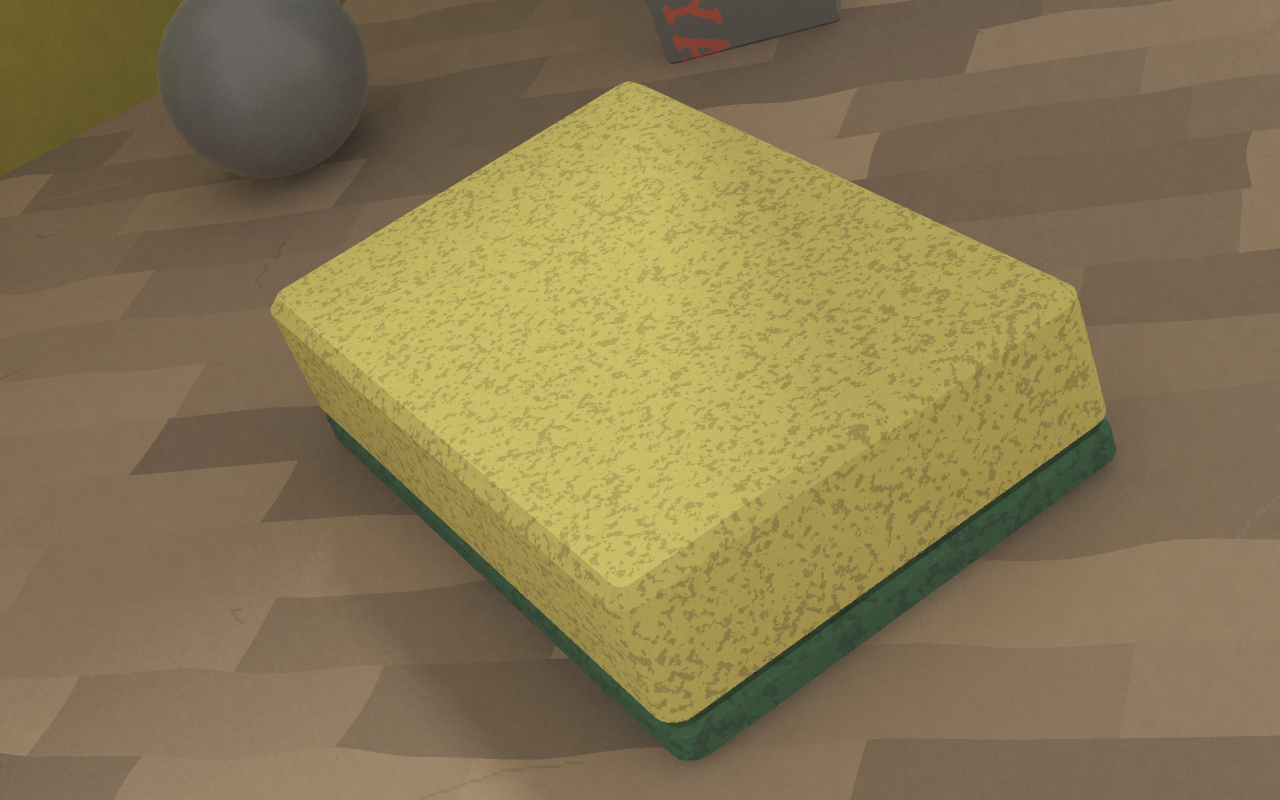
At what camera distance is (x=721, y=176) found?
317mm

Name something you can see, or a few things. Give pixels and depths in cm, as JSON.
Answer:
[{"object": "ball", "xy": [263, 82], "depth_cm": 40.8}]

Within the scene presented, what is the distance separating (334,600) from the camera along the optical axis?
315mm

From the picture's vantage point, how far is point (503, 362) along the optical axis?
0.296 m

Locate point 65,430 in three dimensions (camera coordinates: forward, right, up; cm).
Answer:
(38.3, -10.6, -0.6)

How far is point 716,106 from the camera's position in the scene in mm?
400

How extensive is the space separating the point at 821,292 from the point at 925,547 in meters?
0.039

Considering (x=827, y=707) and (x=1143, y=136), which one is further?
(x=1143, y=136)

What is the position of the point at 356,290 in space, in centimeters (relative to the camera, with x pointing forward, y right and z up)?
(32.6, -4.4, 1.7)

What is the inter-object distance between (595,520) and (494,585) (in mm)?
47

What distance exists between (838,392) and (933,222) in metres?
0.037

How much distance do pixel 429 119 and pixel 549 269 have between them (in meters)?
0.134

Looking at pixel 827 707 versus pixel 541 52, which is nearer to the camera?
pixel 827 707

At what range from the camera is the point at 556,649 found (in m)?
0.289

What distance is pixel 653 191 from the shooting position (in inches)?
12.62

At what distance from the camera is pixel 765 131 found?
38.6cm

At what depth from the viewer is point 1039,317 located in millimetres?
265

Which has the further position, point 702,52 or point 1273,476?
point 702,52
